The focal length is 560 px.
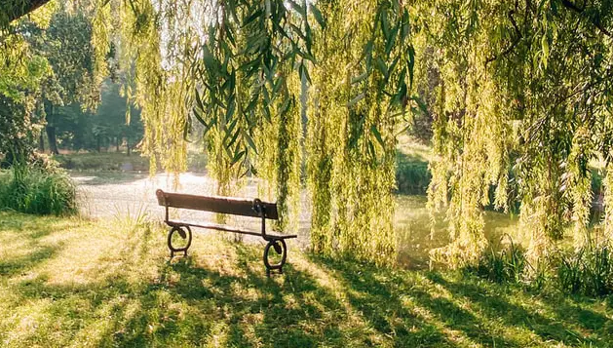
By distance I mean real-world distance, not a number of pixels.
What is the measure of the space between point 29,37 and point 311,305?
16097mm

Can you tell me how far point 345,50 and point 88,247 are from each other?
15.2 feet

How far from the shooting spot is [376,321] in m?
4.75

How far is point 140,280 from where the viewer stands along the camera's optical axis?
5.95 m

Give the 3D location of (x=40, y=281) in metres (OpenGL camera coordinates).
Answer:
(-2.78, -1.12, -5.82)

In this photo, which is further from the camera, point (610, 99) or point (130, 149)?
point (130, 149)

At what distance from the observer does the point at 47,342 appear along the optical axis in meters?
4.07

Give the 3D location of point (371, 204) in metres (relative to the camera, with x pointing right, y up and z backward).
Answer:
(0.75, -0.35, -6.47)

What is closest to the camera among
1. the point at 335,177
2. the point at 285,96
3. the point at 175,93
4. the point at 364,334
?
the point at 285,96

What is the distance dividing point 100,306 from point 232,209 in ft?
6.96

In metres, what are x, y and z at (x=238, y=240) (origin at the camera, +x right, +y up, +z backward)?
(-1.05, -1.02, -8.62)

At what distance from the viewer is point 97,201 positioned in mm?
15660

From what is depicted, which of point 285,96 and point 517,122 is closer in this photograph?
point 285,96

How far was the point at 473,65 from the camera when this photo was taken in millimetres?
5534

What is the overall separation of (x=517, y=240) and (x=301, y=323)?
7.14 metres

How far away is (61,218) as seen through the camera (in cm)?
1032

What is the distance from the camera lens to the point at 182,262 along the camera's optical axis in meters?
6.86

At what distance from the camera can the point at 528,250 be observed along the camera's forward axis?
20.6 feet

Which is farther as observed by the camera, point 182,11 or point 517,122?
point 517,122

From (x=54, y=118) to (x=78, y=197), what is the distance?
2809 cm

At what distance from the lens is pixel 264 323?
4.68 meters

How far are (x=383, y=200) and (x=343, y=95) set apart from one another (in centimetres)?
190

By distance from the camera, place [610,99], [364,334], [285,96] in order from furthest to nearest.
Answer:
[364,334], [610,99], [285,96]
